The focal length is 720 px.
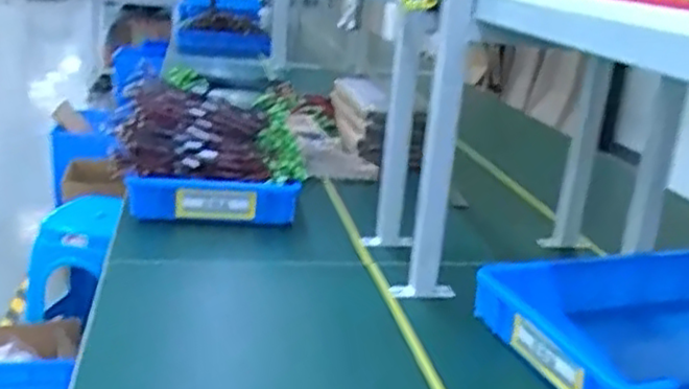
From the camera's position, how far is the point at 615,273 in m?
1.01

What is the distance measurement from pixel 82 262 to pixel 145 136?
71.9cm

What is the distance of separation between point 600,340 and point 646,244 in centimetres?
16.5

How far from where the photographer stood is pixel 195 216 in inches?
47.69

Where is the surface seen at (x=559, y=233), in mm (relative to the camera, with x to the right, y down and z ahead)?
(369, 67, 1243)

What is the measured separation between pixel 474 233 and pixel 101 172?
1.26m

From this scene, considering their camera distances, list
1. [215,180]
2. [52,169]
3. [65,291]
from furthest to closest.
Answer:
[52,169], [65,291], [215,180]

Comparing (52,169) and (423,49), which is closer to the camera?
(423,49)

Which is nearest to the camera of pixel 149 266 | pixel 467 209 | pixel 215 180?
pixel 149 266

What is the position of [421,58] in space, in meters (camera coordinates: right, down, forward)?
(0.115, -0.205, 1.087)

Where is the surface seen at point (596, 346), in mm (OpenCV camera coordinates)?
(341, 206, 978)

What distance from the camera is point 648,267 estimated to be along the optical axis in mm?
1011

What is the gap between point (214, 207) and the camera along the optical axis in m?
1.19

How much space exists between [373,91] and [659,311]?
86.9 cm

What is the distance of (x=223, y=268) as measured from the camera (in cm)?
104.7

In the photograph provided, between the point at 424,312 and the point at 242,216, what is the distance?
367mm

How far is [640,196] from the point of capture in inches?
40.98

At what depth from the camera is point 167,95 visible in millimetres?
1325

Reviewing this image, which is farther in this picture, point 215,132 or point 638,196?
point 215,132

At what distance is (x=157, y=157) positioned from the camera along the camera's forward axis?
1.20 meters

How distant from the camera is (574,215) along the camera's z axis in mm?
1242

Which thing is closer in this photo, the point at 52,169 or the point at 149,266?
the point at 149,266

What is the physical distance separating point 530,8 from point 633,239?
378 mm
